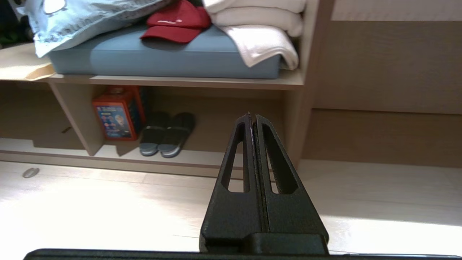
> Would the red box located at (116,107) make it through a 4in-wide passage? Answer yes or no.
No
